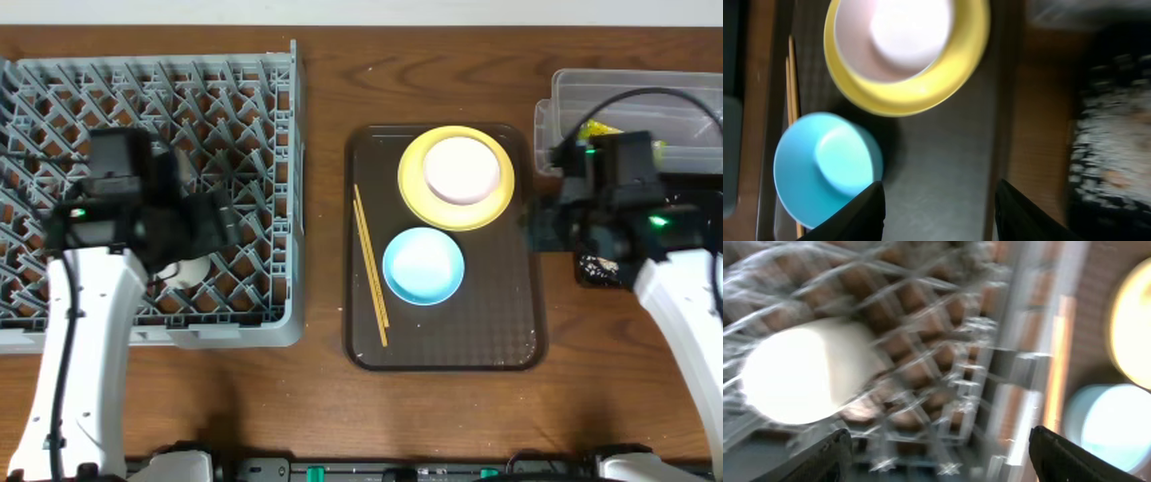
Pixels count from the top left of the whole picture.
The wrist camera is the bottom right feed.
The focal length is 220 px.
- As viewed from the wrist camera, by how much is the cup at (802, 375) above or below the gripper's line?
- Up by 1.0 cm.
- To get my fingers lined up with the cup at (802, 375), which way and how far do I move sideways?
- Left by 7.8 cm.
